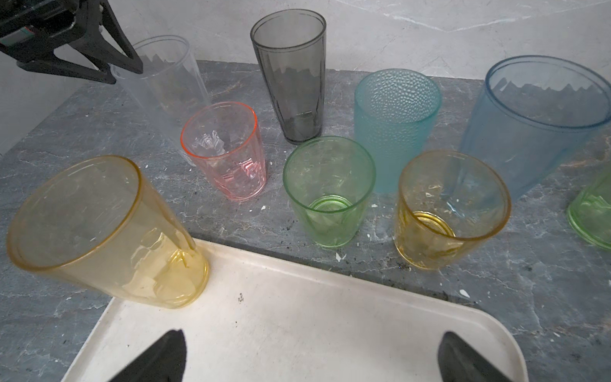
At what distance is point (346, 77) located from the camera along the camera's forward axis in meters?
0.456

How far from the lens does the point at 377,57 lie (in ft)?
1.499

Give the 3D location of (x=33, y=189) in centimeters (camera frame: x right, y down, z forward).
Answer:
(-40.7, -0.2, 40.0)

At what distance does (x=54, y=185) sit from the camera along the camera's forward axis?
7.50 inches

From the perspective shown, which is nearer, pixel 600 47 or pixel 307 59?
pixel 307 59

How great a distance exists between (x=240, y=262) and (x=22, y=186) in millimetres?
386

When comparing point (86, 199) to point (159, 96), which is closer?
point (86, 199)

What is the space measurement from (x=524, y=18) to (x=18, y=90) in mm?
882

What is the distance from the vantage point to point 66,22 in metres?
0.208

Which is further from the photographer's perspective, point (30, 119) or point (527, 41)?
point (30, 119)

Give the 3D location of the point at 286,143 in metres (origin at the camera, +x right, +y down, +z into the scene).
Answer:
(-0.027, -0.066, 0.388)

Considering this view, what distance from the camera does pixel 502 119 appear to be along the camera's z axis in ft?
0.610

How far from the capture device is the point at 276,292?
26.5 centimetres

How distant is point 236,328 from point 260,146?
0.581 feet

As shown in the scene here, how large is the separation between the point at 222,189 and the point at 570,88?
33.6 centimetres

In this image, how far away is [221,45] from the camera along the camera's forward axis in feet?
1.742

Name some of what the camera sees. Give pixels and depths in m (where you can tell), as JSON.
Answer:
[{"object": "tall amber glass", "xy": [106, 235]}, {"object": "cream tray", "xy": [318, 343], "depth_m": 0.235}]

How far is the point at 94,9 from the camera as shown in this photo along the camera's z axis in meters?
0.229
